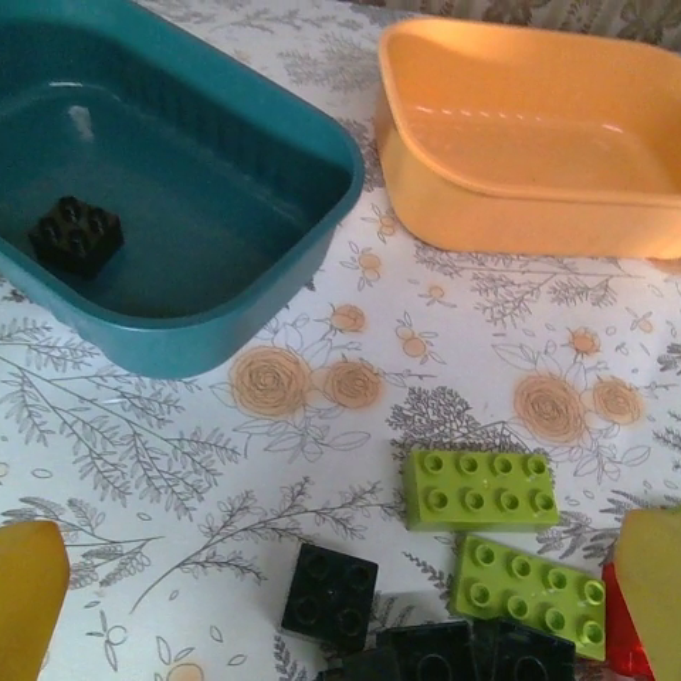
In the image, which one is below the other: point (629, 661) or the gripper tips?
In the image, point (629, 661) is below the gripper tips.

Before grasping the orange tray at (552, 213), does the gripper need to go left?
no

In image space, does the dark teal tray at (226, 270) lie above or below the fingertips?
The dark teal tray at (226, 270) appears above the fingertips in the image.

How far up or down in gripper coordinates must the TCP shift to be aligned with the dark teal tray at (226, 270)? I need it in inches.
It's 1.0 in down in the gripper's frame.

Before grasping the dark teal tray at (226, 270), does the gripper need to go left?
yes

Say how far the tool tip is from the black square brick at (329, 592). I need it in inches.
It's 5.0 in.

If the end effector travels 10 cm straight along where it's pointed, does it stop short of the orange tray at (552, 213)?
yes

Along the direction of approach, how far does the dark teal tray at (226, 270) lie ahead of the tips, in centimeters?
About 21.7 cm along the axis.

